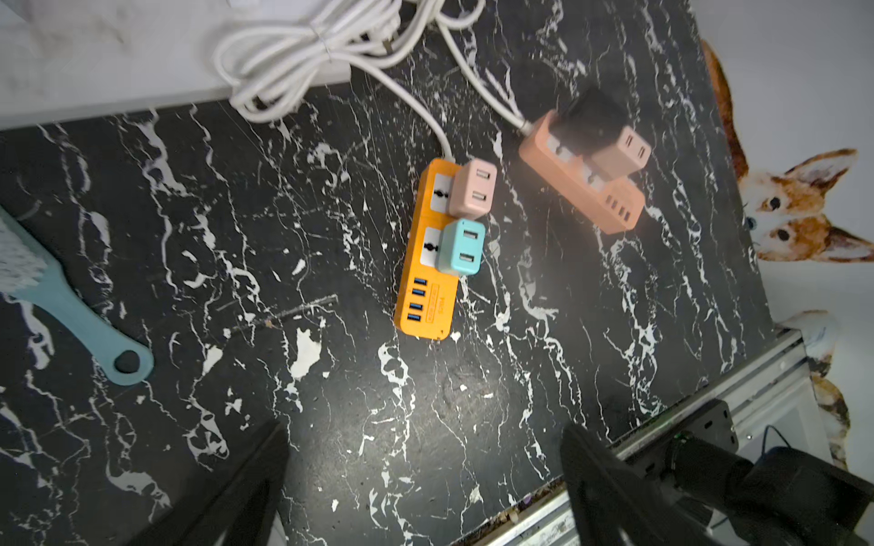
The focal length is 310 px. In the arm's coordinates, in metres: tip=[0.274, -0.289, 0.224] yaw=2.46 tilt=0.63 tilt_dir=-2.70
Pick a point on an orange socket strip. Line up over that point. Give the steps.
Orange socket strip: pixel (426, 296)
Spot straight below the gripper: (362, 345)
Offset right in the picture ≈ 0.054 m
Offset up in the picture ≈ 0.043 m
Picture right, in the arm's axes = (cos(yaw), sin(yaw)) = (cos(2.46), sin(2.46)) = (-0.777, 0.630)
Picture up, in the arm's axes = (-sin(yaw), cos(yaw)) = (-0.630, -0.777)
Move = offset right × picture right + offset up × picture up = 0.054 × (-0.777, 0.630) + 0.043 × (-0.630, -0.777) = (-0.069, 0.001) m
Goal = tip + move = (0.274, -0.289) + (-0.069, 0.001) = (0.205, -0.288) m
Distance to move = √((-0.069)² + 0.001²) = 0.069 m
Lined up before moving (within 0.02 m)? 0.069 ≥ 0.02, so no
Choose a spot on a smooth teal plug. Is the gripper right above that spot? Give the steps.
Smooth teal plug: pixel (459, 255)
Spot straight below the gripper: (362, 345)
Offset right in the picture ≈ 0.067 m
Offset up in the picture ≈ 0.073 m
Picture right, in the arm's axes = (cos(yaw), sin(yaw)) = (cos(2.46), sin(2.46)) = (-0.777, 0.630)
Picture up, in the arm's axes = (-sin(yaw), cos(yaw)) = (-0.630, -0.777)
Move = offset right × picture right + offset up × picture up = 0.067 × (-0.777, 0.630) + 0.073 × (-0.630, -0.777) = (-0.098, -0.015) m
Goal = tip + move = (0.274, -0.289) + (-0.098, -0.015) = (0.176, -0.304) m
Distance to move = √((-0.098)² + (-0.015)²) = 0.099 m
Lined up (within 0.02 m)? 0.099 ≥ 0.02, so no
